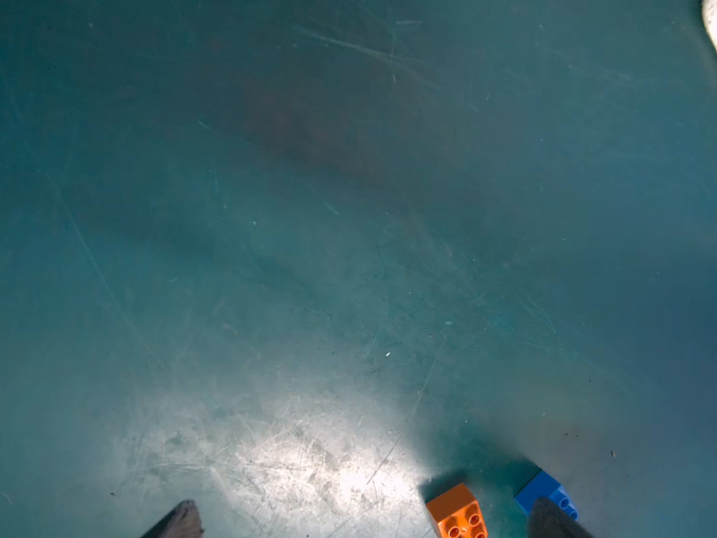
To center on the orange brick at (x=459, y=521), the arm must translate right.
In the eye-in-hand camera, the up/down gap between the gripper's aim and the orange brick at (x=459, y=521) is five inches down.
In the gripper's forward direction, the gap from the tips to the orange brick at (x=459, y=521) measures three inches.
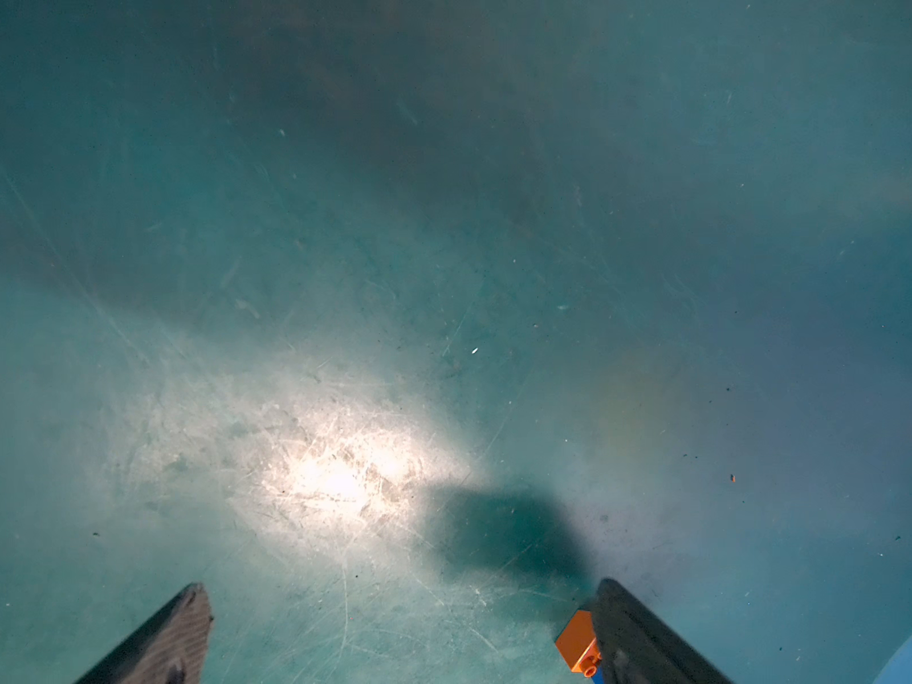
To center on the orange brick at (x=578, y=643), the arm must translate right.
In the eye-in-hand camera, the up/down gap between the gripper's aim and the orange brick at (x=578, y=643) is eight inches down.
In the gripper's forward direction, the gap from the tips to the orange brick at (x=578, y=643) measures four inches.
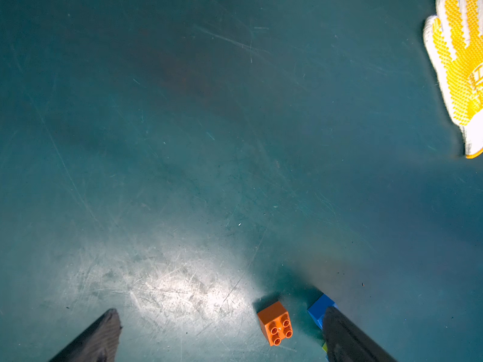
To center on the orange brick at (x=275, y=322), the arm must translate right.
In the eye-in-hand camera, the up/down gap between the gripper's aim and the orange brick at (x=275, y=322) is six inches down.
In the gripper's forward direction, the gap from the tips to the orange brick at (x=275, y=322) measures three inches.
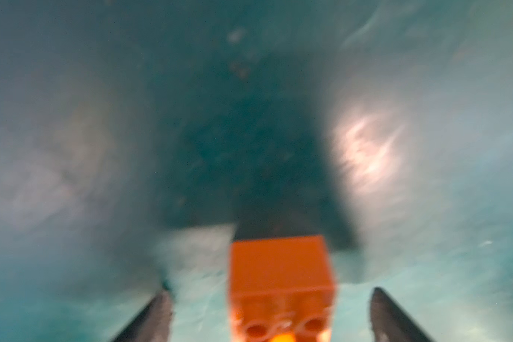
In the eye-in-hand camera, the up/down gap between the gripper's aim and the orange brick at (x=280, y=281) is one inch up.
